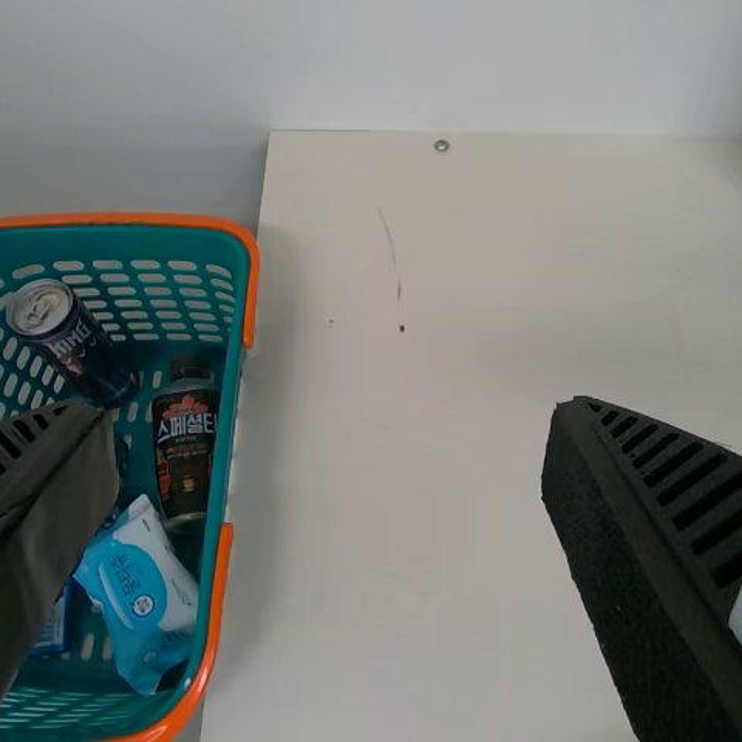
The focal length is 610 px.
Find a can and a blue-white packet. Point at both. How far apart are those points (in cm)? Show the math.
Can: pixel (87, 354), depth ≈ 52.6 cm
Blue-white packet: pixel (142, 589), depth ≈ 48.3 cm
Gap across the image ≈ 20.1 cm
Depth gap = 52.6 - 48.3 = 4.3 cm
Distance = √(gap across the image² + depth gap²) = √(20.1² + 4.3²) = 20.6 cm
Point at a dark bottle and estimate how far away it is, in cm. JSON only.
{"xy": [187, 441], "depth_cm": 52.6}
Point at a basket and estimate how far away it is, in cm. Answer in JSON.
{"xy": [226, 407], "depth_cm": 40.1}
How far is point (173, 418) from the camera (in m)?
0.537
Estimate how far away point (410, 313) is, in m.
0.504
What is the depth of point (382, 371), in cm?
48.0
